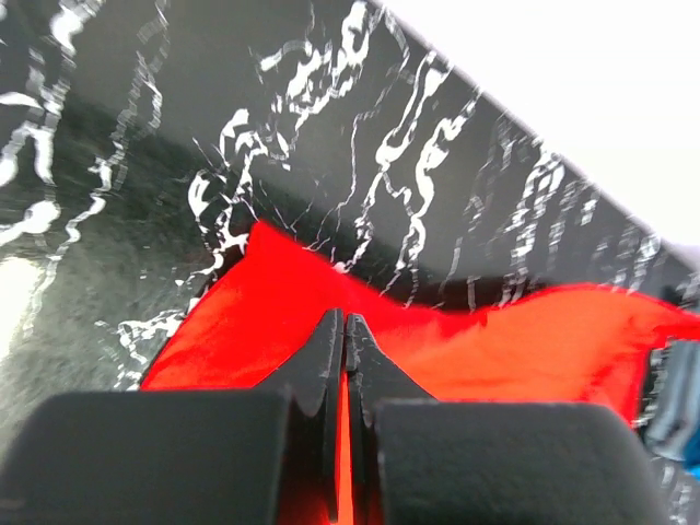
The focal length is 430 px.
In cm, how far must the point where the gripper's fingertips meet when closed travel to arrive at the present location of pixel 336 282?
17.6

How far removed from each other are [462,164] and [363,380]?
0.33m

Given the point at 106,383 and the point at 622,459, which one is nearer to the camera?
the point at 622,459

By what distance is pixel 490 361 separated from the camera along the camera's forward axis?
40.9 cm

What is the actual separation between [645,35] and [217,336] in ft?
1.09

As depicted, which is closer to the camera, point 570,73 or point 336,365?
point 336,365

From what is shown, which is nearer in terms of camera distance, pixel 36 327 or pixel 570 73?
pixel 36 327

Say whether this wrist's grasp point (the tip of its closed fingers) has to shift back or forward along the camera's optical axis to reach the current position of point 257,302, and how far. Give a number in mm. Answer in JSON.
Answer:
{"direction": "forward", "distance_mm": 145}

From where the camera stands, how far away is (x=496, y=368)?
41.3cm

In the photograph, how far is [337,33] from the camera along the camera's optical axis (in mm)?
314

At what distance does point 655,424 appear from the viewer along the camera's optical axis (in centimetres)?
56.2

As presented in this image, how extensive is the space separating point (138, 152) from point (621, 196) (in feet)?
1.58

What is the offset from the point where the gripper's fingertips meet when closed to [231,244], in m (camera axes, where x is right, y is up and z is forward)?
(-0.081, 0.035, 0.145)

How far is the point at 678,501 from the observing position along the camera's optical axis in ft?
2.07

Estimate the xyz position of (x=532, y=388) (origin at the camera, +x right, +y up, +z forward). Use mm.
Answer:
(185, -125, 435)

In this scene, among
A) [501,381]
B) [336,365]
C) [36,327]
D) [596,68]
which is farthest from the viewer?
[501,381]

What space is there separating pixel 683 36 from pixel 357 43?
208 mm

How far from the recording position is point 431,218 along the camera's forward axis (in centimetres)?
37.0

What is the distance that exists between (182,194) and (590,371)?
463 millimetres

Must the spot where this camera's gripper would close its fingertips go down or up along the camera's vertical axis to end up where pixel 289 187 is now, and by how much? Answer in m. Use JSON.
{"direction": "up", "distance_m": 0.076}

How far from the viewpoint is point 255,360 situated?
288mm

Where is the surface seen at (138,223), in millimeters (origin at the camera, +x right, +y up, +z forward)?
(-134, 27, 266)

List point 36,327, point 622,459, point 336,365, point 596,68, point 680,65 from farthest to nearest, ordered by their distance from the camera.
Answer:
point 596,68
point 680,65
point 36,327
point 336,365
point 622,459

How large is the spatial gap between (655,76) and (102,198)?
0.37m

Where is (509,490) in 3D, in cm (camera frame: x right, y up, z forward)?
(1.1, -1.6, 3.0)

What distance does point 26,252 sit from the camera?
0.793ft

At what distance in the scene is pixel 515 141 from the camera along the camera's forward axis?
1.334 feet
